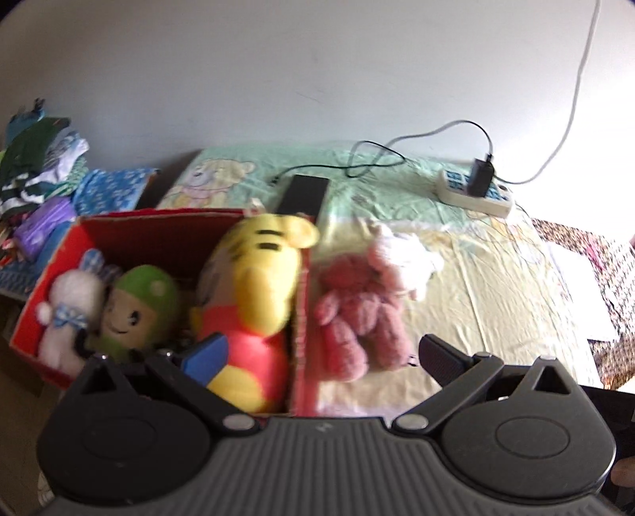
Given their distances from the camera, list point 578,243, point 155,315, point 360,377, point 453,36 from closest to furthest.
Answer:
point 155,315 < point 360,377 < point 453,36 < point 578,243

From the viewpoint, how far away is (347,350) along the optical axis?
28.7 cm

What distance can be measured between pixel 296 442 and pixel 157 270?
24.7cm

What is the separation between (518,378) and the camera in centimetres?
7.8

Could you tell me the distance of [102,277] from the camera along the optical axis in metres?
0.28

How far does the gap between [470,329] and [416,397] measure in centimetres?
12.4

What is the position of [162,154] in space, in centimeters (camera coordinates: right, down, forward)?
(-43.0, -28.6, 65.1)

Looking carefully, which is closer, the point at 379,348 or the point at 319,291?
the point at 379,348

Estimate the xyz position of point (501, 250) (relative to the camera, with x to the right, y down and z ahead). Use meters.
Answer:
(0.306, -0.025, 0.454)

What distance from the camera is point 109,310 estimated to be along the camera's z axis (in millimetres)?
216

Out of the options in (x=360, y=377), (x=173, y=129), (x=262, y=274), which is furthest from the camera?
(x=173, y=129)

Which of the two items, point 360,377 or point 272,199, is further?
point 272,199

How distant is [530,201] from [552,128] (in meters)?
0.24

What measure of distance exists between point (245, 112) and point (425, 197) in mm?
431

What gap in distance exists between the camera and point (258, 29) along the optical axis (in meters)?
0.44

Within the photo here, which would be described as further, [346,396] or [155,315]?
[346,396]

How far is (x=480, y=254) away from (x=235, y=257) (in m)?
0.40

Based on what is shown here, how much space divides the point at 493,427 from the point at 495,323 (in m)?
0.36

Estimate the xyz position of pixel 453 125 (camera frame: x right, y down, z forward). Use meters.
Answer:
(0.290, -0.320, 0.584)

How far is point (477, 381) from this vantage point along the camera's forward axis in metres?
0.08

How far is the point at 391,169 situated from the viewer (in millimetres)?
603

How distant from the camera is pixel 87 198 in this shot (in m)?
0.52

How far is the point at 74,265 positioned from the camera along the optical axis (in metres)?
0.25
